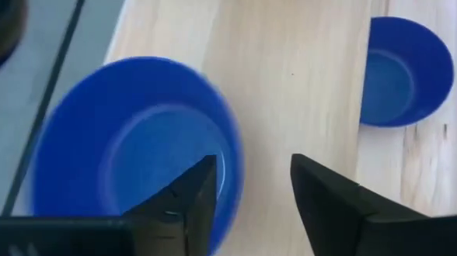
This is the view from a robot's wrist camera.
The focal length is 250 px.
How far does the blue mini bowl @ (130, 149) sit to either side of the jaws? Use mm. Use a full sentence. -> For the fingers to line up with the blue mini bowl @ (130, 149), the hand should shift 76 millimeters to the left.
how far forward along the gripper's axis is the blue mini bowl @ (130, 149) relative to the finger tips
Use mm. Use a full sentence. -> Along the gripper's pointing direction, the blue mini bowl @ (130, 149) lies ahead of the fingertips by 50 millimeters.
